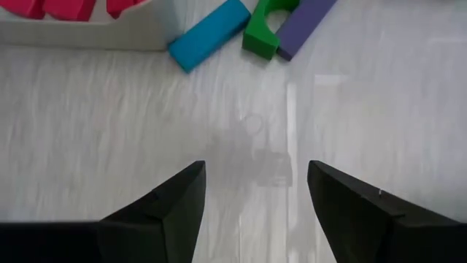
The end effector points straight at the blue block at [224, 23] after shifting 2 cm left and 7 cm up.
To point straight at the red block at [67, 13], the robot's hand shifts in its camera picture up.
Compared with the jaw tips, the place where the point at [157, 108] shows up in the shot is higher.
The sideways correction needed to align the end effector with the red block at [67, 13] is 15 cm left.
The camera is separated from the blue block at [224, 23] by 20 cm.
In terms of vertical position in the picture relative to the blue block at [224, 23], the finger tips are further down.
